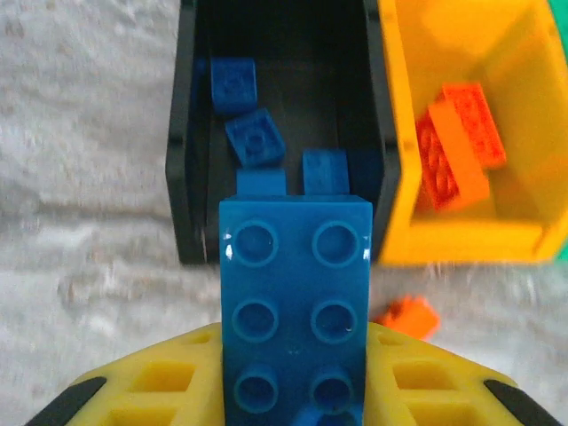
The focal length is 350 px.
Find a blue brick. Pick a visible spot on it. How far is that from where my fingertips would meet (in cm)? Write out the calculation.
Where the fingertips would meet: pixel (293, 344), depth ≈ 9.3 cm
Blue brick: pixel (295, 293), depth ≈ 7.0 cm
Ahead = object depth - fingertip depth = 7.0 - 9.3 = -2.3 cm
Right of the fingertips ≈ 0.0 cm
Down from the fingertips ≈ -1.9 cm
Total distance = √(ahead² + right² + down²) = √((-2.3)² + 0.0² + (-1.9)²) = 3.0 cm
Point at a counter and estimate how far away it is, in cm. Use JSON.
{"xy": [89, 266], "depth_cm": 22.6}
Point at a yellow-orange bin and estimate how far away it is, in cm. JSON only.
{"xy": [408, 179], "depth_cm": 18.2}
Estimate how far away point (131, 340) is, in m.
0.216
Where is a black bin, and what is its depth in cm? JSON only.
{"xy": [182, 133], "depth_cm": 17.5}
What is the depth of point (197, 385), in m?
0.061
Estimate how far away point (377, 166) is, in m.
0.191
